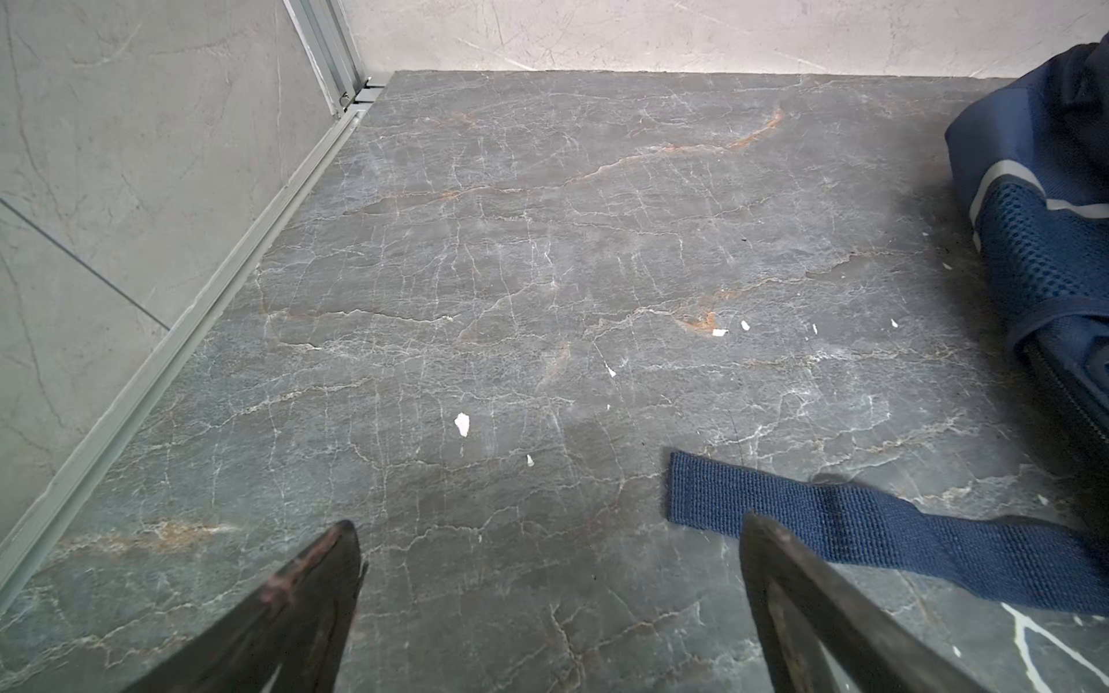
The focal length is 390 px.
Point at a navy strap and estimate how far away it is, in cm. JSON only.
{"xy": [714, 487], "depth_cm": 15.2}
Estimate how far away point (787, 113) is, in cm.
30.8
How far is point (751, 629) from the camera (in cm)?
12.7
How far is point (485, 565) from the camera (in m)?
0.14
